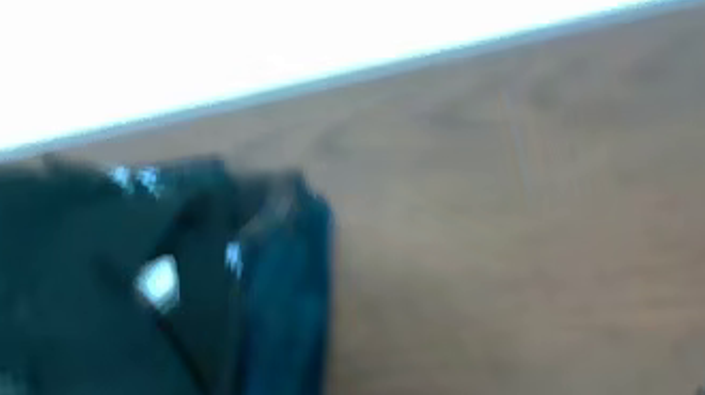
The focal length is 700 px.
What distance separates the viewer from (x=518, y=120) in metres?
0.630

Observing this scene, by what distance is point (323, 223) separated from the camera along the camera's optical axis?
0.543 metres

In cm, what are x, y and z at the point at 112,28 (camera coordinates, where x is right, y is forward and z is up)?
(-21.3, 61.4, 15.0)

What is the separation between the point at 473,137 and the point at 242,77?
233mm

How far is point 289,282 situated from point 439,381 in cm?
12.3

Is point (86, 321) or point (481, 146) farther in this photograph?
point (481, 146)

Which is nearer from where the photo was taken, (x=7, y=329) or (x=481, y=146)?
(x=7, y=329)

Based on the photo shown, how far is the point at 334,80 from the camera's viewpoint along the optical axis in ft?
2.283

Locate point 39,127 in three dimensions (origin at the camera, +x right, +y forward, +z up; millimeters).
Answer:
(-302, 672, 69)

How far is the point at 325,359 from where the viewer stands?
1.604ft

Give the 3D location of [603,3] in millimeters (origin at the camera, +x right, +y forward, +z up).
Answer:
(259, 703, 201)

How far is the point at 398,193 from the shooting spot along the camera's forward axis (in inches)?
23.26

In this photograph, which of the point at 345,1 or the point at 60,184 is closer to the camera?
the point at 60,184

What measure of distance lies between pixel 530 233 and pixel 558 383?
0.126m

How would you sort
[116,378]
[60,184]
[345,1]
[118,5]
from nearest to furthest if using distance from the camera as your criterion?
[116,378], [60,184], [118,5], [345,1]

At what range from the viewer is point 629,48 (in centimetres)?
67.9

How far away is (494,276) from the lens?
1.728ft

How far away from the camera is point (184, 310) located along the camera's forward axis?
0.442 meters

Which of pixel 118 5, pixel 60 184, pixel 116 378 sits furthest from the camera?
pixel 118 5

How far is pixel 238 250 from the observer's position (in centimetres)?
46.6

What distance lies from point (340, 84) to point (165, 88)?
0.558 ft

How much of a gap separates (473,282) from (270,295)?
0.160 meters

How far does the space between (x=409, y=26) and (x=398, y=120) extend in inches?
3.99
